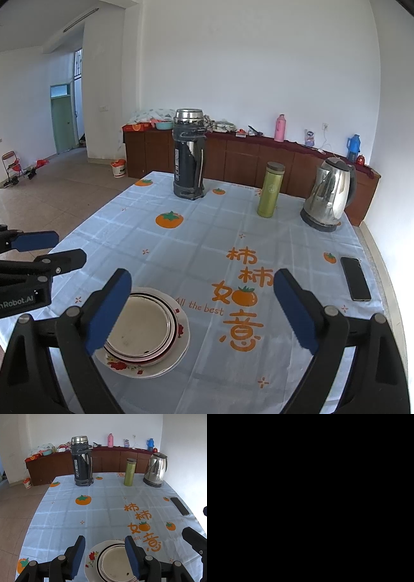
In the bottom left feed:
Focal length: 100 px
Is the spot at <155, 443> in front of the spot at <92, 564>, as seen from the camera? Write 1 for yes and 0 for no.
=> 0
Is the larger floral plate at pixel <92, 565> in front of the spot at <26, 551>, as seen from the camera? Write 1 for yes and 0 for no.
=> 1
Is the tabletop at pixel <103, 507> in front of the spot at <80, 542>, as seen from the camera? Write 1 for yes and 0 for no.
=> 0
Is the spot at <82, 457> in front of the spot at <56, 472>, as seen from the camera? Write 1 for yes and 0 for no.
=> 1
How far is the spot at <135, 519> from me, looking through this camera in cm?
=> 45 centimeters.
